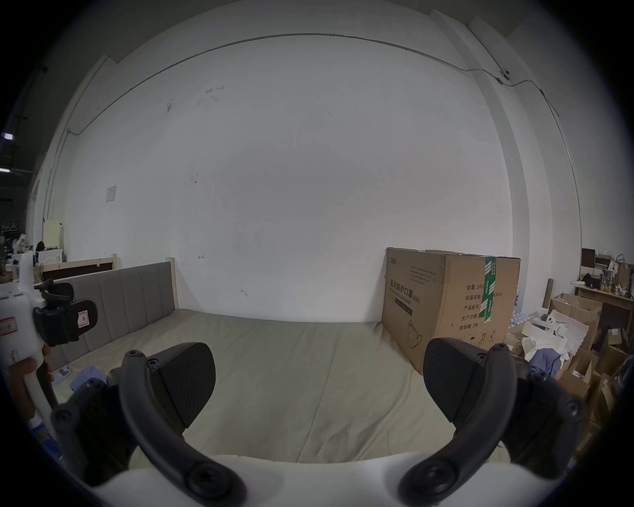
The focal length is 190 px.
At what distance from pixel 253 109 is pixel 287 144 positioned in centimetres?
45.9

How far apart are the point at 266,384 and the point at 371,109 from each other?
5.670ft

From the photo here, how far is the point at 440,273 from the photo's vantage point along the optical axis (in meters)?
0.582

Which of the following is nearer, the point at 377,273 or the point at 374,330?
the point at 374,330

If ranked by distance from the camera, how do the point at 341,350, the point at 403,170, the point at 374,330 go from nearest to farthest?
the point at 341,350
the point at 374,330
the point at 403,170

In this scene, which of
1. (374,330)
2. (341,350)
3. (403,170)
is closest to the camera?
(341,350)

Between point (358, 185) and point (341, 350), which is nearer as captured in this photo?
point (341, 350)

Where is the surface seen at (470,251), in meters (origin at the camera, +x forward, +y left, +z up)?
(1.160, -1.208, 0.023)

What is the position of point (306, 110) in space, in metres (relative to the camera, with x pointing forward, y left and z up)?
(1.092, 0.074, 1.032)

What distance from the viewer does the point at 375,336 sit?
0.959m

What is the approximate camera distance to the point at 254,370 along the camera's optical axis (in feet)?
2.047

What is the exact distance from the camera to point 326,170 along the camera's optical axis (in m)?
1.126

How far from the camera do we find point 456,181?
1.117m

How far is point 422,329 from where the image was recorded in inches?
25.83

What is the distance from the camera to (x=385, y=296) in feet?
3.772

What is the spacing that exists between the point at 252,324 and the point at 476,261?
1.197 metres

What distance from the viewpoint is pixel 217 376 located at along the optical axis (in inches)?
21.57

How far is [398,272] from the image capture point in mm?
976

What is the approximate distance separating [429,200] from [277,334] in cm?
131.1

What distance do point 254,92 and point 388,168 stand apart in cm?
121.0

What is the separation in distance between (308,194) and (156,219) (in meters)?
1.233

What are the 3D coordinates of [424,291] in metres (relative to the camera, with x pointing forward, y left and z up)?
(0.683, -0.443, -0.156)
